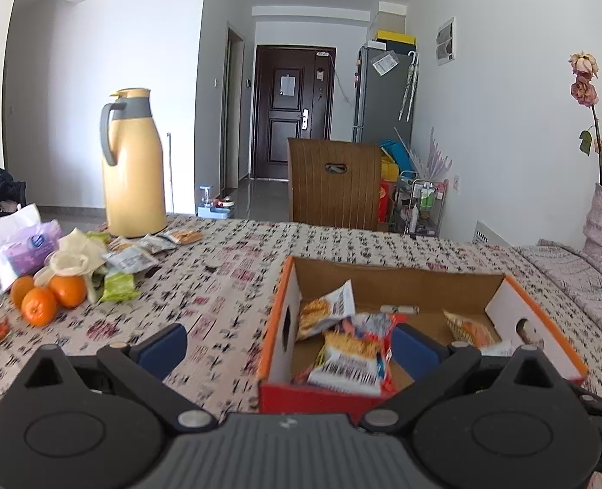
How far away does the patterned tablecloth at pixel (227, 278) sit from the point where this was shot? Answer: 0.487 m, roughly.
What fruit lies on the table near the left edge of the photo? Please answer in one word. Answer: Oranges
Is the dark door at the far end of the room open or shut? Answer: The dark door is shut.
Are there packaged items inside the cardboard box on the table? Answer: Yes, there are several packaged items inside the cardboard box.
